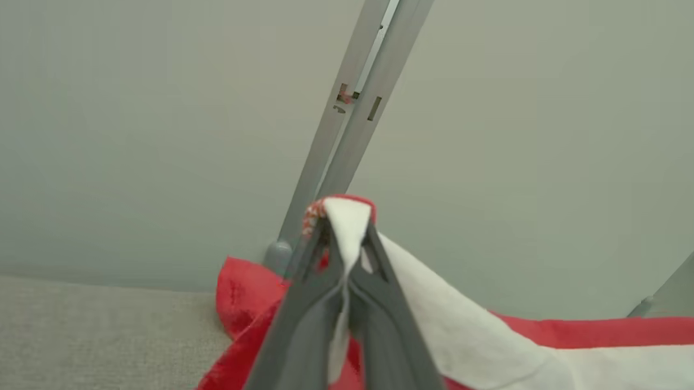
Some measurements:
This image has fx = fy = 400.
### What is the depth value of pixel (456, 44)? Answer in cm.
52.4 cm.

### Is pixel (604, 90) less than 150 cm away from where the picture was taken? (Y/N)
Y.

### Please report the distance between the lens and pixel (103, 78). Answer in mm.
433 mm.

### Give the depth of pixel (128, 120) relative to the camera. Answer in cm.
46.3 cm.

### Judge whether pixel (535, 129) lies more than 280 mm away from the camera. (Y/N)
Y.

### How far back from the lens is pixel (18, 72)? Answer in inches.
16.0 in.

